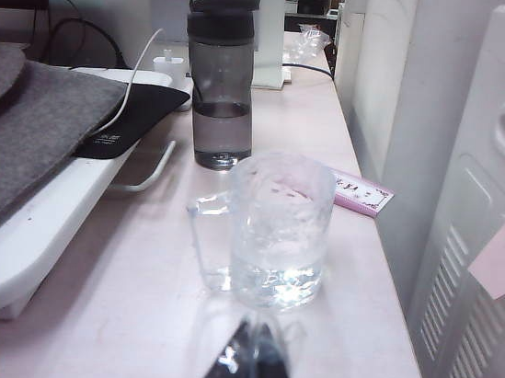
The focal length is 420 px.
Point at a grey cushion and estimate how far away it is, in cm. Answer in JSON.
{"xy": [41, 120], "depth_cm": 40.5}
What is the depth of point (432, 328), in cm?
52.0
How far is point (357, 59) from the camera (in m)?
0.783
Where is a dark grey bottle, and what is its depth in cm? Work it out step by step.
Location: (223, 85)
Edges: (192, 79), (251, 82)
Span in the image = √((251 − 192)² + (82 − 79)²) = 59 px
Real span ≈ 6.4 cm
Depth = focal length × real span / span in the image = 420 × 6.4 / 59 = 45.6 cm
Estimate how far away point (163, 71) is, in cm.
62.9
